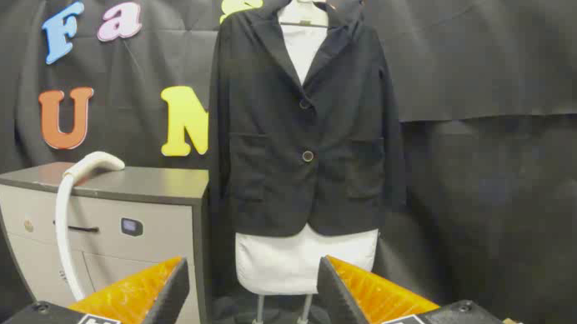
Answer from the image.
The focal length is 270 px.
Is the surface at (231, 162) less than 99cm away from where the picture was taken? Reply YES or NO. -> YES
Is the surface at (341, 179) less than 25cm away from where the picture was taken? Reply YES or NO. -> NO
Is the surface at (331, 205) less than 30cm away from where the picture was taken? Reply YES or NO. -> NO
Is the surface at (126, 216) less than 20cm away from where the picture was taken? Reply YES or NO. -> NO
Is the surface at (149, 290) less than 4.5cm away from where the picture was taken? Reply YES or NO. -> NO
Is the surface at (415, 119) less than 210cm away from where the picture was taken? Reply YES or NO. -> YES
